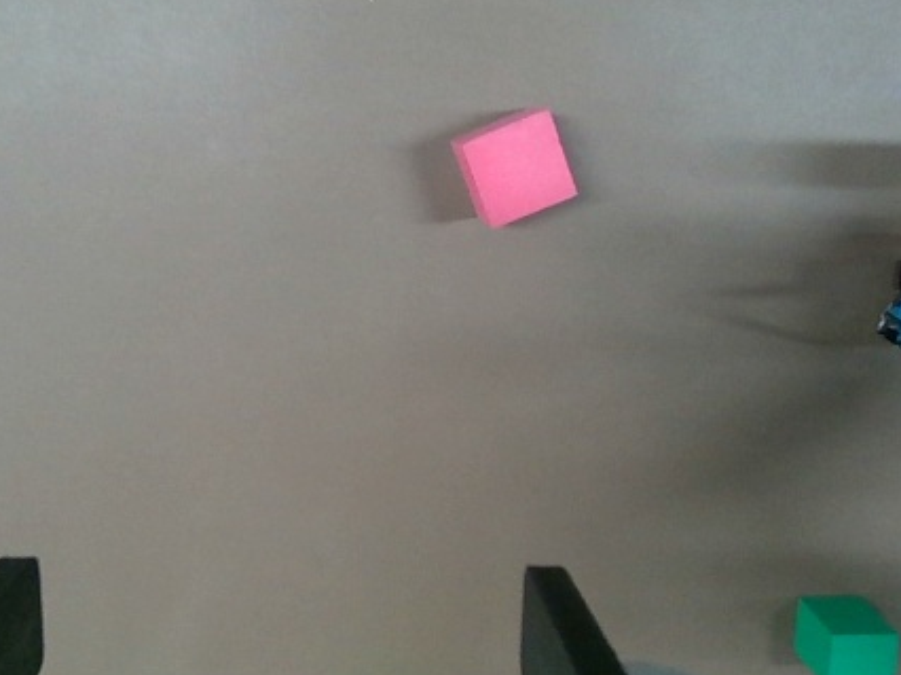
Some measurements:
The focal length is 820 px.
**Is the pink cube right of the gripper or left of it? Use a full sentence.**
To line up with the pink cube, the gripper must shift right.

**How far ahead, along the approach direction, is the pink cube from the gripper fingers? Use a full sentence.**
The forward offset of the pink cube from the gripper's fingertips along the tool axis is 37.4cm.

**In its own camera frame, must the tool tip rise or drop to point straight at the pink cube? Use a full sentence.**
To aim directly at the pink cube, the end effector must shift, in its own camera frame, up.

